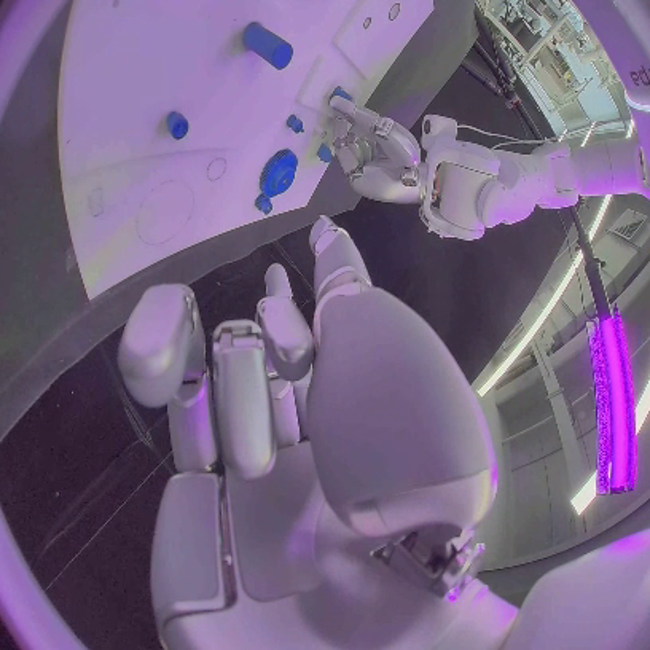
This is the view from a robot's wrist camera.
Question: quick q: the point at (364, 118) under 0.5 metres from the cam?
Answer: yes

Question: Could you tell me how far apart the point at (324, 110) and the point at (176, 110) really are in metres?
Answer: 0.194 metres

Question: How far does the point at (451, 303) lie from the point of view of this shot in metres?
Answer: 0.960 metres

